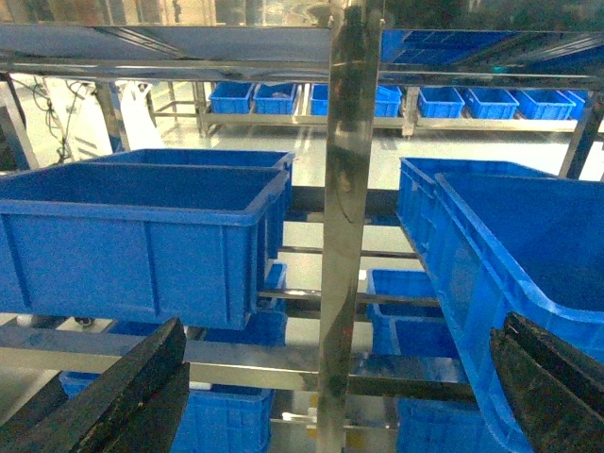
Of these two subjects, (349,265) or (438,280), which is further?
(438,280)

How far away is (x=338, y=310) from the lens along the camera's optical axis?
1.350 ft

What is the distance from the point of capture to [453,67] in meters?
0.647

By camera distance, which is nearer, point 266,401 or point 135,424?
point 135,424

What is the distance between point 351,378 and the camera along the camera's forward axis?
470mm

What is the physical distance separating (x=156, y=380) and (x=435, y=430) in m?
0.762

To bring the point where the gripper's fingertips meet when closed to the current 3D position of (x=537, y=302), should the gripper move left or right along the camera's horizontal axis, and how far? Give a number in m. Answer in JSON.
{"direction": "right", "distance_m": 0.172}

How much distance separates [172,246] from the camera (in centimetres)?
48.1

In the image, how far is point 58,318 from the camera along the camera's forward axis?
55.9 cm

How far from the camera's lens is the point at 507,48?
437 millimetres

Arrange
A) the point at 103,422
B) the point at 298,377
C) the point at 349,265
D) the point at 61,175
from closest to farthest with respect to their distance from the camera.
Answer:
1. the point at 103,422
2. the point at 349,265
3. the point at 298,377
4. the point at 61,175

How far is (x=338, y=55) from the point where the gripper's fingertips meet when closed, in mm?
245

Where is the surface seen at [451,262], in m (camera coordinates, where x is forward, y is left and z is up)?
(0.557, -0.206, -0.039)

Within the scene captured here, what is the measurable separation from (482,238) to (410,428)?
0.475 meters

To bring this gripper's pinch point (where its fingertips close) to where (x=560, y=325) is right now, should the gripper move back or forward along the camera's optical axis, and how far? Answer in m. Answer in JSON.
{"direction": "forward", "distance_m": 0.193}

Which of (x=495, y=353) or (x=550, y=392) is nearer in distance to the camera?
(x=550, y=392)

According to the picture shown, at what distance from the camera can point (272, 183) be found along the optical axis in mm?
645

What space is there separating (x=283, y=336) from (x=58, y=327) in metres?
0.566

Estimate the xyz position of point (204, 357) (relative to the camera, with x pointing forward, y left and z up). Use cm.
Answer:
(48.7, 13.5, -15.5)

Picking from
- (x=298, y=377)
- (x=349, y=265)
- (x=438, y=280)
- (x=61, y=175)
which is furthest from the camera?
(x=61, y=175)

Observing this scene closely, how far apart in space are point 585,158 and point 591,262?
41.9 cm

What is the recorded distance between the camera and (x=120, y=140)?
107.7 centimetres

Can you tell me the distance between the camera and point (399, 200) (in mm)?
1045

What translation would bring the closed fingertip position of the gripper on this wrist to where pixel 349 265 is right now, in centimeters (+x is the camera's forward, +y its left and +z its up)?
(28.0, -3.0, -0.7)

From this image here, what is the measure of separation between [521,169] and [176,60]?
2.896ft

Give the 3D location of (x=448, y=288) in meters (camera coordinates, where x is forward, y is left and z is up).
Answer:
(0.567, -0.205, -0.078)

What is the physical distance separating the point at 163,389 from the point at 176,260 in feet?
1.387
